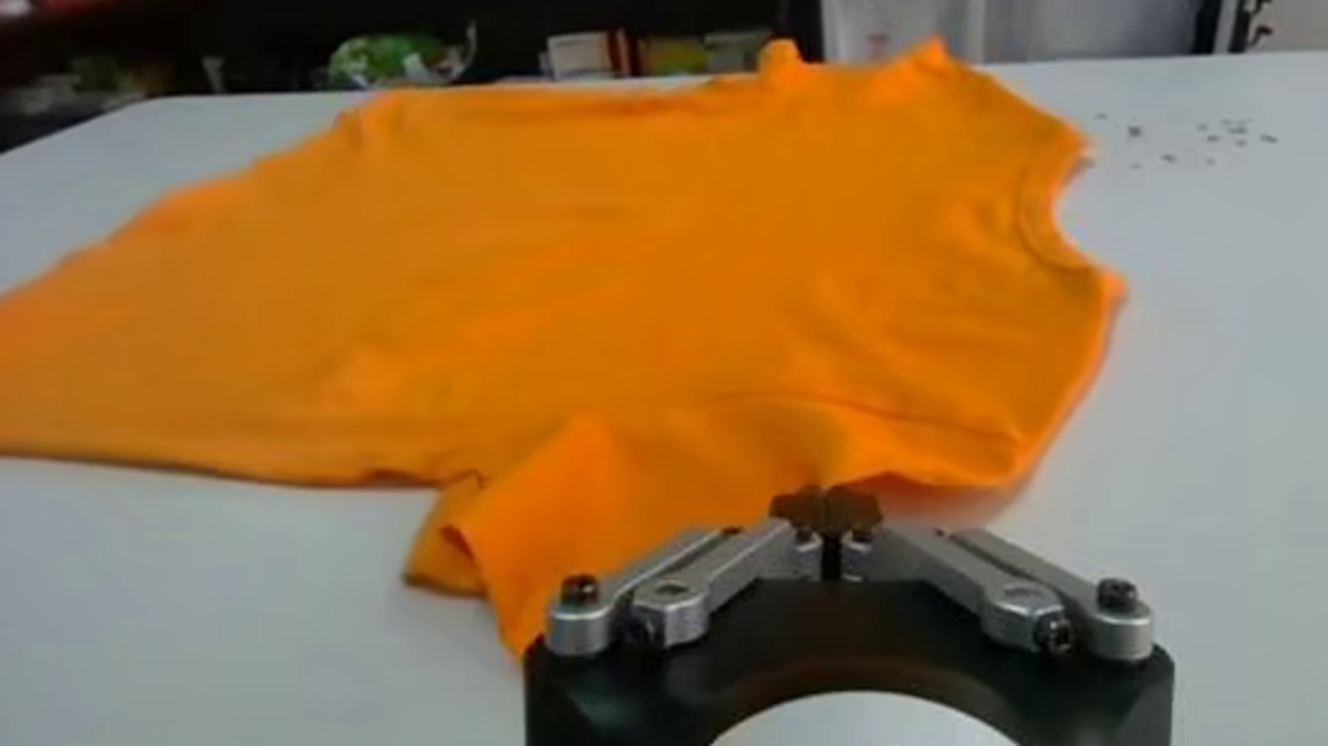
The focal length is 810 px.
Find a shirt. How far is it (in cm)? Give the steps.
Pixel: (623, 273)
Edge pixels: (171, 467), (1082, 161)
Apparent size = sqrt((1082 - 171)^2 + (467 - 161)^2) = 961 px
Actual size: about 43.7 cm
Distance from the camera = focal length * actual size / apparent size = 810 * 43.7 / 961 = 36.8 cm
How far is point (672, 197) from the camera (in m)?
0.457
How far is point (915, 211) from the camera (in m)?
0.408
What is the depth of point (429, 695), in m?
0.206
